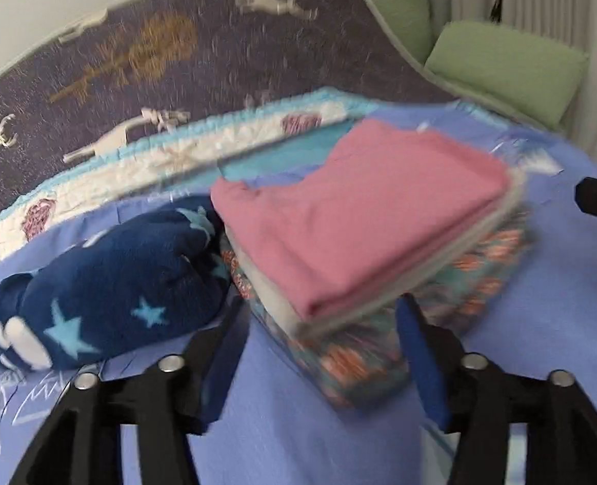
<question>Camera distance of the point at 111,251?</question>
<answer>219mm</answer>
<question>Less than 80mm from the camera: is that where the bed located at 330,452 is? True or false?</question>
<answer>false</answer>
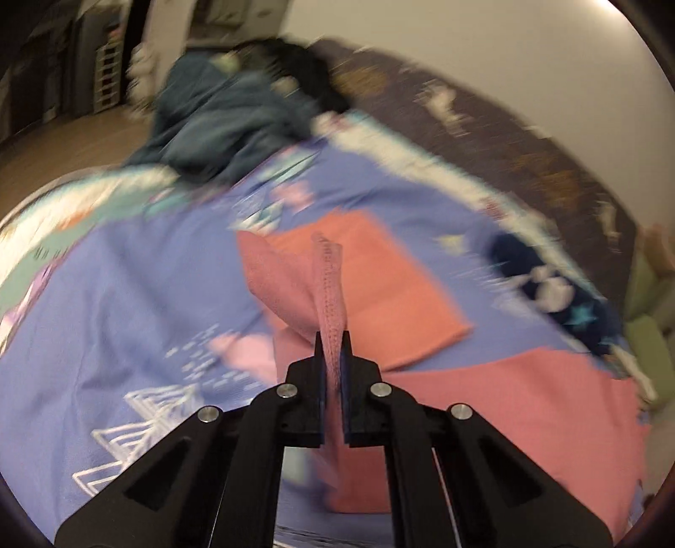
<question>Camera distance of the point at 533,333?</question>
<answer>256mm</answer>
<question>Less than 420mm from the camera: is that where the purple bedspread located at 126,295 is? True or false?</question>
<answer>true</answer>
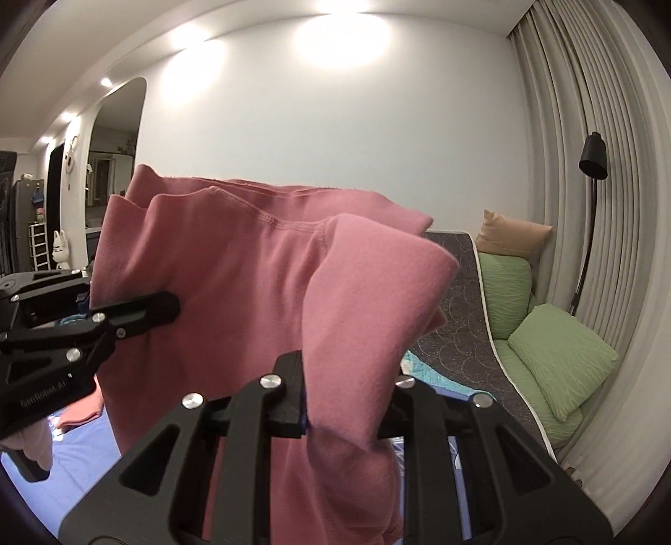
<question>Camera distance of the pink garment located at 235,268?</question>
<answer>136mm</answer>
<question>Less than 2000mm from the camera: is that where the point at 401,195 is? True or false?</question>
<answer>true</answer>
